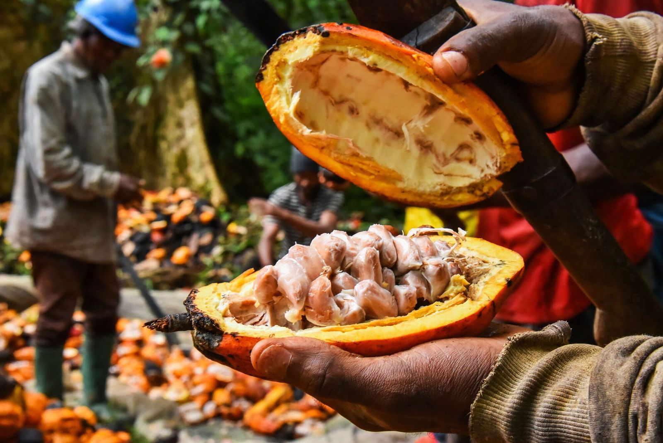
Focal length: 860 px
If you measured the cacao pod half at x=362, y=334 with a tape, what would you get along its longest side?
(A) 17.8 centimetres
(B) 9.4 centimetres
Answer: A
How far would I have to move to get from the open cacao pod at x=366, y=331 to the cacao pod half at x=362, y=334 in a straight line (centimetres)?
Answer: 0.3 centimetres
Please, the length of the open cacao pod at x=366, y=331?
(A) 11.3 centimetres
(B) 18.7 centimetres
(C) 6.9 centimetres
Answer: B
